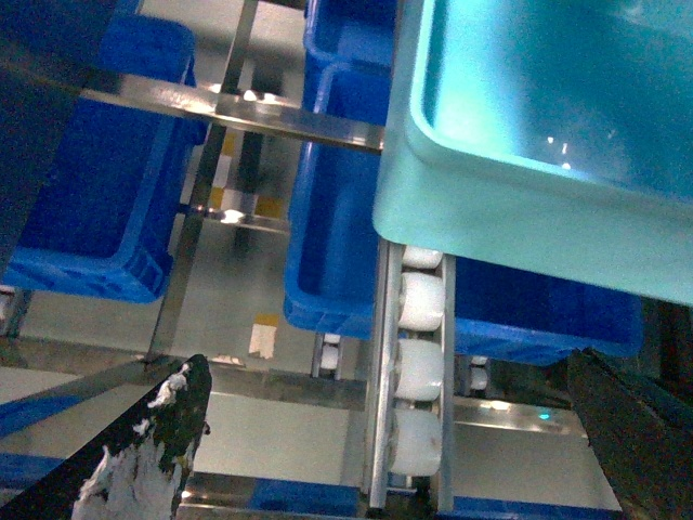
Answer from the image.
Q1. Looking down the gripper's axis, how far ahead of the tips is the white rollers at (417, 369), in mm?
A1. Something like 90 mm.

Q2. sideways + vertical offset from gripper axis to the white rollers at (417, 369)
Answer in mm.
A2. Move 24 mm to the right and 87 mm down.

